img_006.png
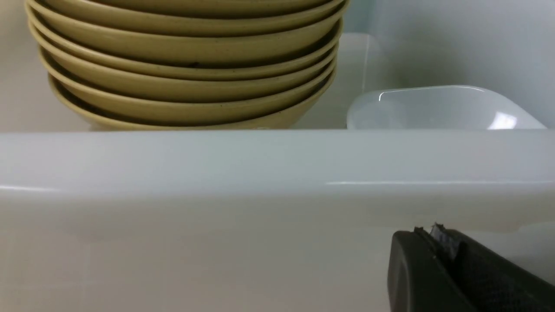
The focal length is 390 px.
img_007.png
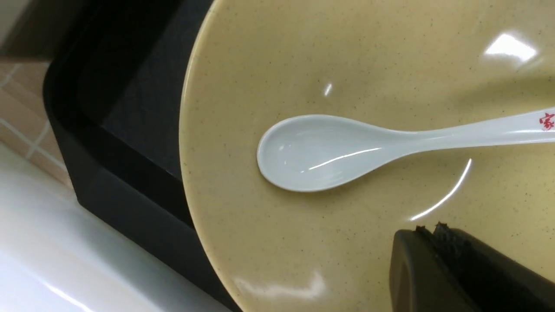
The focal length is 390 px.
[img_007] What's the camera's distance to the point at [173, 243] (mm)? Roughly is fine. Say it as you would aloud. Two hundred twenty-three millimetres.
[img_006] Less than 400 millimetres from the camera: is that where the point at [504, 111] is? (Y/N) Y.
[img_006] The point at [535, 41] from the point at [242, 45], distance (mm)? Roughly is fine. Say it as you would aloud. Two hundred seven millimetres.
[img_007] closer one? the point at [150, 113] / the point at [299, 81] The point at [299, 81].
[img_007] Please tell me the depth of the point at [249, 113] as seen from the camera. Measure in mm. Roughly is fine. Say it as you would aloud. One hundred ninety-one millimetres.
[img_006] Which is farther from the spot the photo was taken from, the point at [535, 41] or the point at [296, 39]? The point at [535, 41].
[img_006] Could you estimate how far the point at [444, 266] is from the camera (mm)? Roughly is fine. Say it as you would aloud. Ninety-six millimetres.
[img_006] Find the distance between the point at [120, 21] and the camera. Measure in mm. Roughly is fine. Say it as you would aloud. One hundred ninety-six millimetres.
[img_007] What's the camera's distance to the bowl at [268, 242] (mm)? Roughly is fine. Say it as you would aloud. One hundred ninety millimetres.
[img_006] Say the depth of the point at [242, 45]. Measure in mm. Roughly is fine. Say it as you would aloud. Two hundred six millimetres.
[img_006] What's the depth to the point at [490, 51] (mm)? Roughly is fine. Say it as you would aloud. Three hundred eighteen millimetres.
